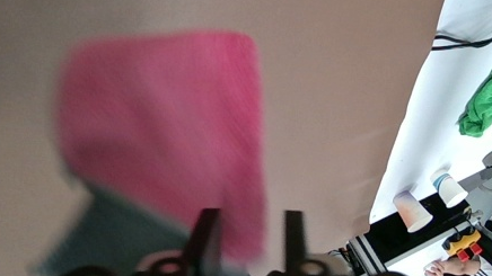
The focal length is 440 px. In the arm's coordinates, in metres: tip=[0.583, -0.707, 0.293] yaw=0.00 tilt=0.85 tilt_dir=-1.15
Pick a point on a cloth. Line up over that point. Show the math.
Cloth: at (158, 116)
Going straight down, the gripper lands at: (192, 117)
Offset right in the image: about -0.015 m
Offset up in the image: about -0.009 m
Image right, in the arm's axes = (cos(yaw), sin(yaw)) = (cos(0.00), sin(0.00)) = (1.000, 0.000)
Image up, in the arm's axes = (-sin(yaw), cos(yaw)) = (0.000, 1.000)
Move = offset right * image right + offset up * image up = -0.015 * (1.000, 0.000) + (-0.009) * (0.000, 1.000) = (-0.015, -0.009) m
Goal = tip + move = (0.583, -0.707) + (-0.015, -0.009) = (0.568, -0.716) m
Length of the move = sqrt((-0.015)^2 + (-0.009)^2) = 0.017 m
Lined up before the move (within 0.02 m)? 0.017 < 0.02, so yes
